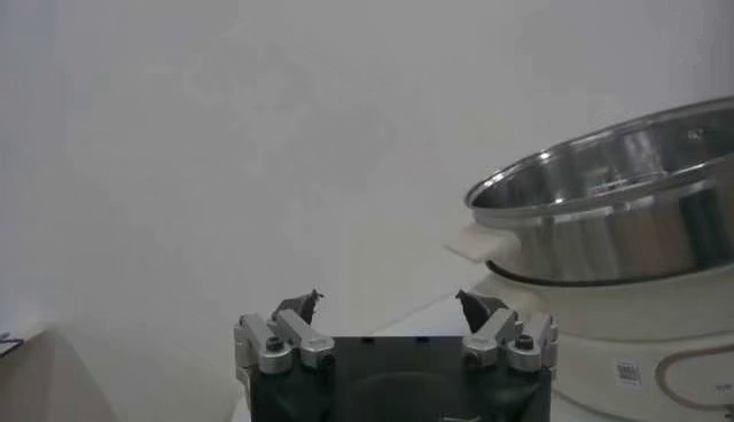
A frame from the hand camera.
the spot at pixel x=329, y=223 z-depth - 25.5 in.
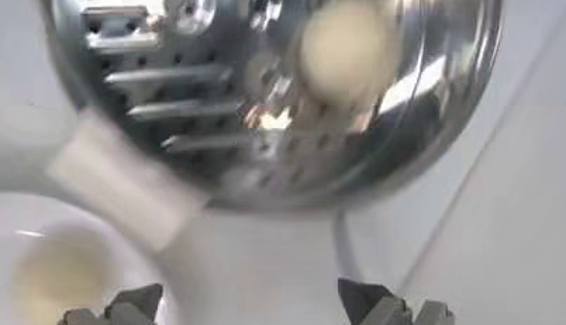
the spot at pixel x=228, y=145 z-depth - 12.9 in.
